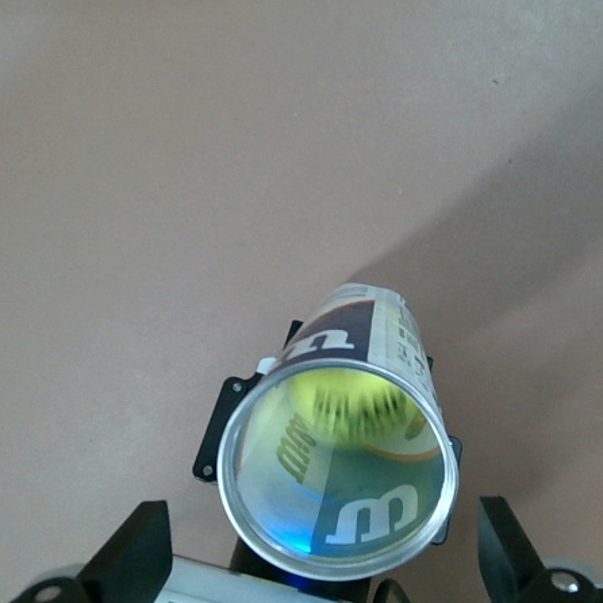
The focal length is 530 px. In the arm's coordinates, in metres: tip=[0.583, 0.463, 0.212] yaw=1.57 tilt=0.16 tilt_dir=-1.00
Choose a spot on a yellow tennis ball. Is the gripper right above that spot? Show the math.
Yellow tennis ball: pixel (342, 410)
Where the gripper would land: (349, 437)
Error right in the image ≈ -0.003 m
Error up in the image ≈ 0.009 m
Image right, in the arm's axes = (cos(yaw), sin(yaw)) = (cos(1.57), sin(1.57)) = (0.001, 1.000)
Image up, in the arm's axes = (-sin(yaw), cos(yaw)) = (-1.000, 0.001)
Move = error right × image right + error up × image up = -0.003 × (0.001, 1.000) + 0.009 × (-1.000, 0.001) = (-0.009, -0.003) m
Target = tip + move = (0.583, 0.463) + (-0.009, -0.003) = (0.574, 0.460) m
Distance to move = √((-0.009)² + (-0.003)²) = 0.009 m
Lined up (within 0.02 m)? 0.009 < 0.02, so yes
